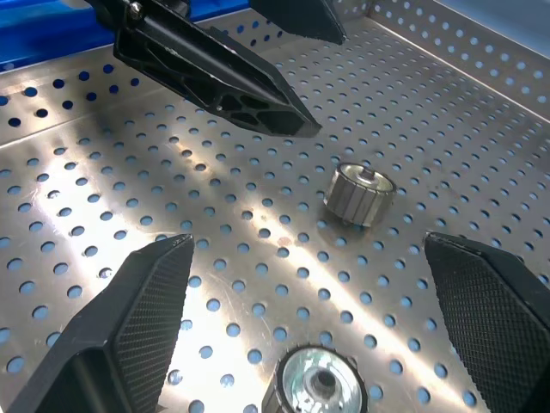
The camera sees the point at (483, 126) at a depth of 30.3cm.
The point at (399, 40) sits 38.0cm from the camera.
Out of the point at (172, 301) and the point at (51, 228), closest to the camera is the point at (172, 301).
Going straight from the point at (399, 40) to the point at (172, 301) covers 40.2cm.
In this image, the depth of the point at (291, 132) is roughly 16.0cm.
The scene depth at the point at (161, 277) is 7.7cm.
